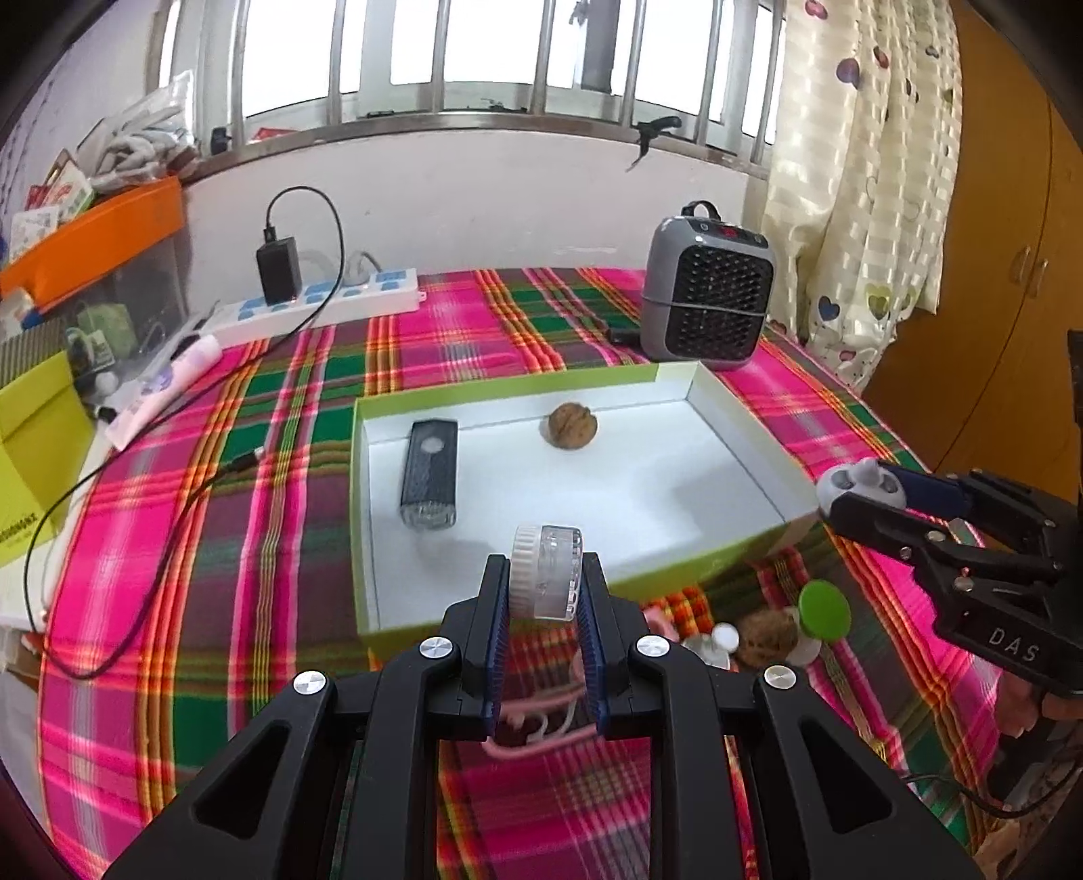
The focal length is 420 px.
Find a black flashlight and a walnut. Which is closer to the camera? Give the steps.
Black flashlight: at (428, 474), depth ≈ 20.5 cm
Walnut: at (572, 426), depth ≈ 24.7 cm
Comparison: 20.5 < 24.7
Closer to the camera: black flashlight
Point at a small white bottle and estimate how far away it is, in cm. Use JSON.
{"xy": [719, 644], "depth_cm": 14.4}
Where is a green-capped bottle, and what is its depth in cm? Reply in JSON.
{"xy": [823, 610], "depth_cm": 15.4}
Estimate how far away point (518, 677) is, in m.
0.16
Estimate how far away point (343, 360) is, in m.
0.32
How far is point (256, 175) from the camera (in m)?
0.35
